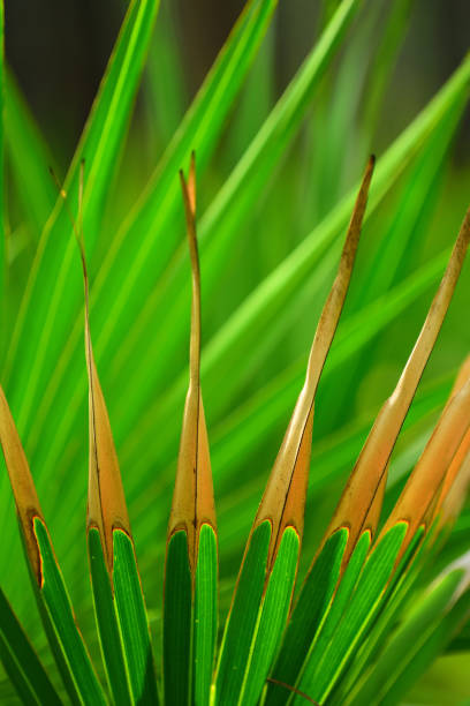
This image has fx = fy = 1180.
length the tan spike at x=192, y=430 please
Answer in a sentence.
It's 6.4 inches long.

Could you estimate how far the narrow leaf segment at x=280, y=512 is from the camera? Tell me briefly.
Estimated at 18.1 inches.

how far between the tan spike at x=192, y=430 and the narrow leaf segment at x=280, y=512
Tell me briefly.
Best guess: 2.0 inches.

